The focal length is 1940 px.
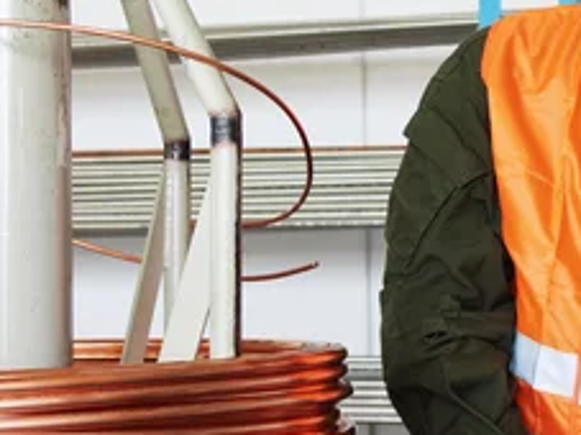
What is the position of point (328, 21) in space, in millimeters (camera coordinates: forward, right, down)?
(4033, 80, -407)

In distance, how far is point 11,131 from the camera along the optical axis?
1.68 m

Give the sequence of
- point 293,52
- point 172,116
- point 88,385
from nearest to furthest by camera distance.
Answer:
point 88,385, point 172,116, point 293,52

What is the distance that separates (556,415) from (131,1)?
2.07 feet

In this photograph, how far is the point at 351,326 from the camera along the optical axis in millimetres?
4478

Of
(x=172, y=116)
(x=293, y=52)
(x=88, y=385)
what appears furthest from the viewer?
(x=293, y=52)

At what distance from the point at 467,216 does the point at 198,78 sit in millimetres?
483

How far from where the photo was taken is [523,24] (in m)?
2.18

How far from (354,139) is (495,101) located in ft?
7.68

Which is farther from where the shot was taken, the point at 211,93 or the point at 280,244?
the point at 280,244

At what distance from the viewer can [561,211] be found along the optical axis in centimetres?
205

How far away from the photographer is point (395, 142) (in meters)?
4.39

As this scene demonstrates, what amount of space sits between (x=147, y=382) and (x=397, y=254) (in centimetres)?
62

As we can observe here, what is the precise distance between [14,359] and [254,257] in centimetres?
283

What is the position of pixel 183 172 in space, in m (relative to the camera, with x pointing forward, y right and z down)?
(1.92, -0.11, -0.04)

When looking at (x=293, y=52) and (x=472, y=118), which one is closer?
(x=472, y=118)

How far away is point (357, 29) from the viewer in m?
4.03

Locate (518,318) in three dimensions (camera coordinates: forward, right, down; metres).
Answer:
(2.10, 0.25, 0.11)

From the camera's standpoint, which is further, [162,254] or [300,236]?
[300,236]

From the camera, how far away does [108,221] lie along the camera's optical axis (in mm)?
4111

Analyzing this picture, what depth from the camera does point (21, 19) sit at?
1.66 metres

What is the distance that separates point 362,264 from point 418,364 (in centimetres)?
245

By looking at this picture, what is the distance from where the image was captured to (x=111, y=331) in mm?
4630
